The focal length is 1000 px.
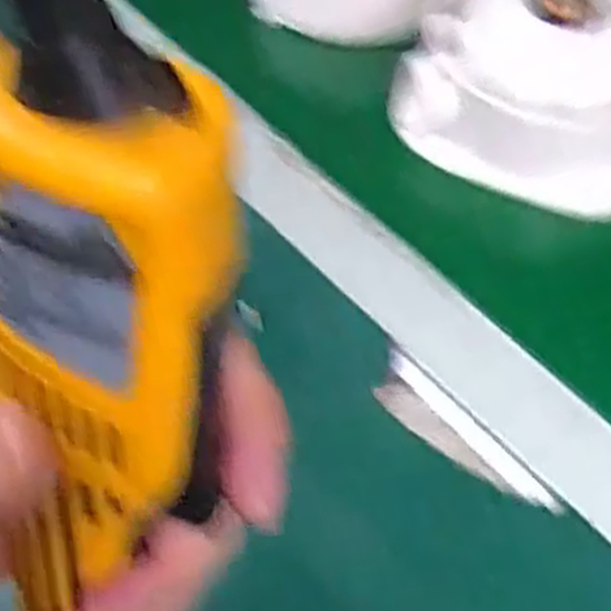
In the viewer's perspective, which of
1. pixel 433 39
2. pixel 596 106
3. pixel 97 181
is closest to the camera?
pixel 97 181

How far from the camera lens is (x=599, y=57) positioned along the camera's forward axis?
1.533 ft

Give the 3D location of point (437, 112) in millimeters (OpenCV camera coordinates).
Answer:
(65, -96, 499)

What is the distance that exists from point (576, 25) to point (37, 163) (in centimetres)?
40.1

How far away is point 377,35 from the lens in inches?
22.32

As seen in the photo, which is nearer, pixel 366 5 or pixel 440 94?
pixel 440 94

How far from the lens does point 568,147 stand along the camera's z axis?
48.4cm

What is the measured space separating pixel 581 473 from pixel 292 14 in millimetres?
321

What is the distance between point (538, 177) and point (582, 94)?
51 millimetres

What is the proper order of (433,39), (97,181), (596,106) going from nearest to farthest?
(97,181)
(596,106)
(433,39)

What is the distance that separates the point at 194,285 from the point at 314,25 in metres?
0.47

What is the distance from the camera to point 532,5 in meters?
0.49

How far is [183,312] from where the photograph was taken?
145 mm

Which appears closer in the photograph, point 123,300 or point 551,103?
point 123,300

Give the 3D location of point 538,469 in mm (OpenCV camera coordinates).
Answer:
(93, 65, 408)

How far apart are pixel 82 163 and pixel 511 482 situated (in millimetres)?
309

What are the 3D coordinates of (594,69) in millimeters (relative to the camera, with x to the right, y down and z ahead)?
(133, -108, 465)

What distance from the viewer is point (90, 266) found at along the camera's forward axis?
0.456ft

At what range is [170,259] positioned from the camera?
5.29 inches

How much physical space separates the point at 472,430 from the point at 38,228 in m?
0.30

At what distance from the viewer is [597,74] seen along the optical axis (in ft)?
1.52

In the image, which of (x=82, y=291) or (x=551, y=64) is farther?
(x=551, y=64)

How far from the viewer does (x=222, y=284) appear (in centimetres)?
14.8
